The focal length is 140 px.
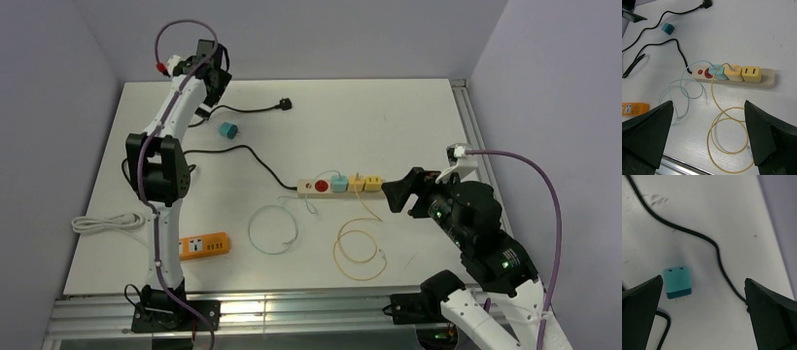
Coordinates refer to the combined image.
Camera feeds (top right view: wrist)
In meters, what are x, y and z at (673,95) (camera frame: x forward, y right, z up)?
(0.516, -0.130, -0.028)

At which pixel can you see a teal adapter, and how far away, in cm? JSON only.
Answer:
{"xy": [718, 72], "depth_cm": 36.7}

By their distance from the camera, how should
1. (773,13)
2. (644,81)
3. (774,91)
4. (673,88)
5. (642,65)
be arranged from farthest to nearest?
(642,65)
(644,81)
(673,88)
(773,13)
(774,91)

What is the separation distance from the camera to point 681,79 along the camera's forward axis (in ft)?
1.709

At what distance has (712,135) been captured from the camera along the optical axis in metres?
0.404

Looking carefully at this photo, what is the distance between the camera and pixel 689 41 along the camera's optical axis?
56.3 cm

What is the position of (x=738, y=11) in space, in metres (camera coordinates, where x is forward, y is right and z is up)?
(0.503, 0.102, 0.270)

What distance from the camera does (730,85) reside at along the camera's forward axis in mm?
427

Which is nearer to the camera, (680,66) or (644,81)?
(680,66)

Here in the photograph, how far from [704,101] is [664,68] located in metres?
0.245

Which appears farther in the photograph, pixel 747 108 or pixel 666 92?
pixel 666 92

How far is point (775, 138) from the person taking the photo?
2.83 inches

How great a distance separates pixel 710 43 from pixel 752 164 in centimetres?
39.6

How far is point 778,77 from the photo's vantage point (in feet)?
1.219

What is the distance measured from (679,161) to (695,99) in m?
0.192

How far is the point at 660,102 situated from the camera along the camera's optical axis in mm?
534

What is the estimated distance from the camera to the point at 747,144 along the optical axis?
0.356m

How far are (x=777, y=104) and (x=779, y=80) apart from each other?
0.063 m
